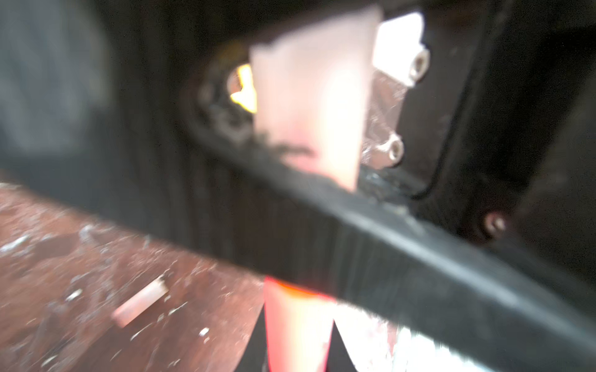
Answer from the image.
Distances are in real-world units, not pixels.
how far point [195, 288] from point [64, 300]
About 10.2 cm.

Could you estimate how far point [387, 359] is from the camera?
About 21.8 cm.

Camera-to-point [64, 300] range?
About 17.7 cm.

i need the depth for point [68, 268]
About 18.8 cm.

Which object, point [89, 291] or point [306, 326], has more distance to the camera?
Point [89, 291].

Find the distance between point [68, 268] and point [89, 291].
About 2.9 cm.

